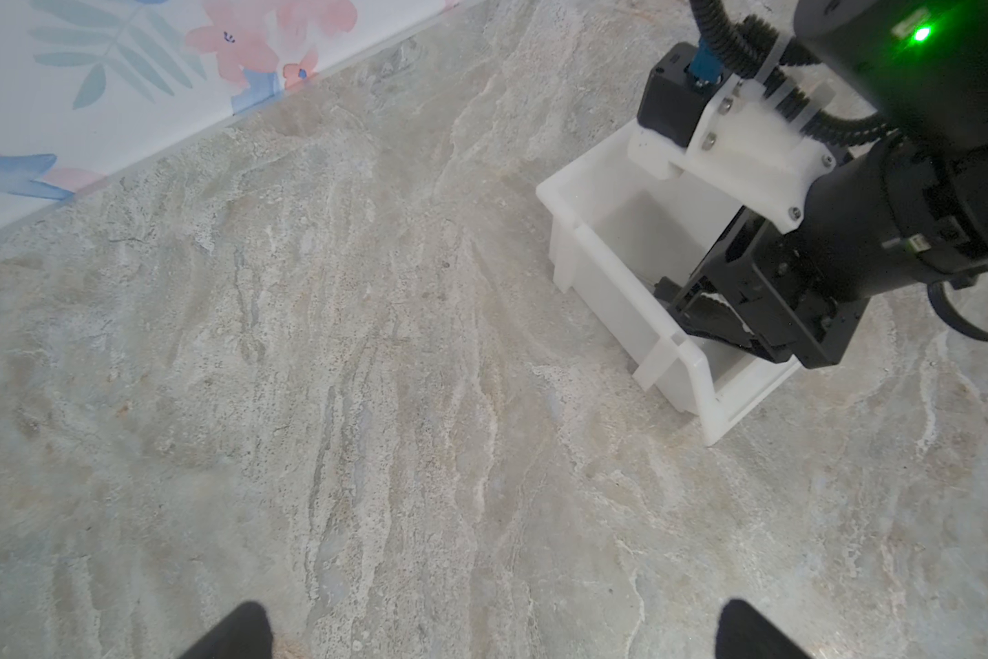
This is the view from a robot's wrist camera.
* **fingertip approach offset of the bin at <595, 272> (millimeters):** 217
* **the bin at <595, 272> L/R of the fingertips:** right
